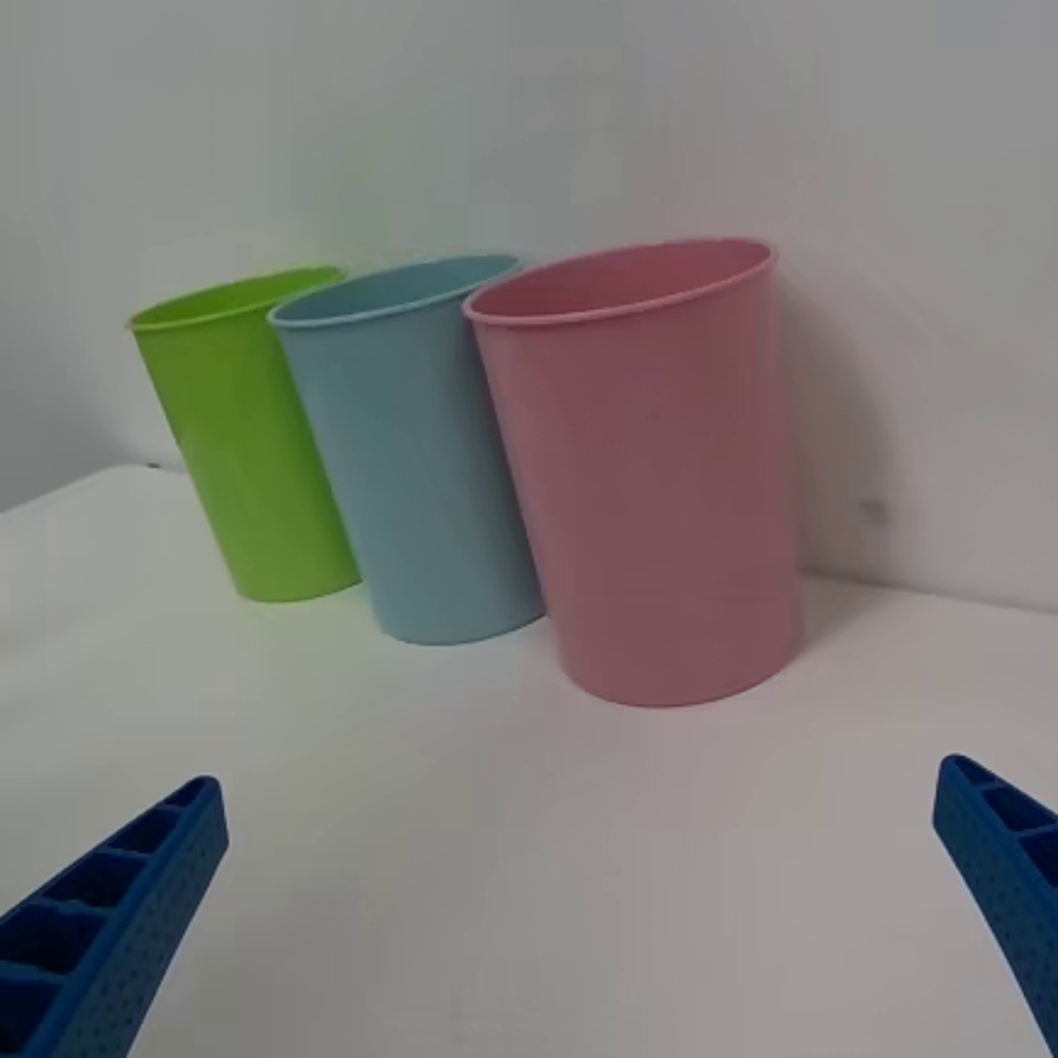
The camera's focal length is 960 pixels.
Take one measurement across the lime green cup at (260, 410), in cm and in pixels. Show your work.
Real size ≈ 26.3 cm
Edges: (233, 284), (302, 598)
Size in the image = sqrt((302 - 233)^2 + (598 - 284)^2) = 321 px
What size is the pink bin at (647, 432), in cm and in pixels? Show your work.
Real size ≈ 26.2 cm
Edges: (616, 249), (669, 702)
Size in the image = sqrt((669 - 616)^2 + (702 - 249)^2) = 456 px
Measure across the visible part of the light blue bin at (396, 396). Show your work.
Real size ≈ 26.2 cm
Edges: (393, 269), (420, 643)
Size in the image = sqrt((420 - 393)^2 + (643 - 269)^2) = 375 px
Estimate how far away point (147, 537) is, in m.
0.926
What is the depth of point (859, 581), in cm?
61.3
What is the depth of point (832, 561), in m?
0.620
